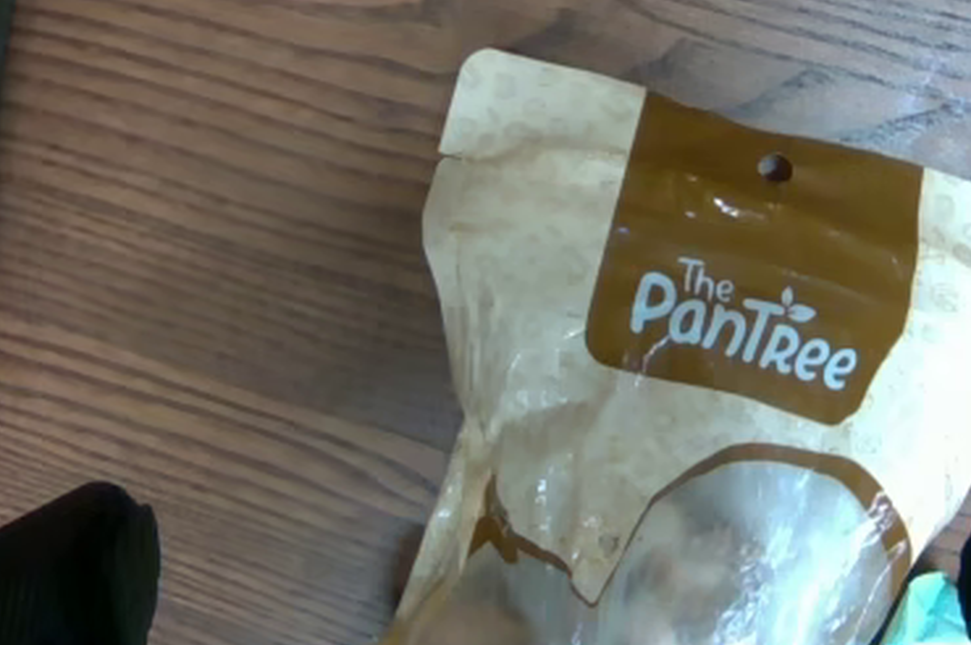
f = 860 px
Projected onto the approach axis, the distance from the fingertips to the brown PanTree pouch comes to eighty-six millimetres.
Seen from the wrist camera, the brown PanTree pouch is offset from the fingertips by forty-five millimetres to the right.
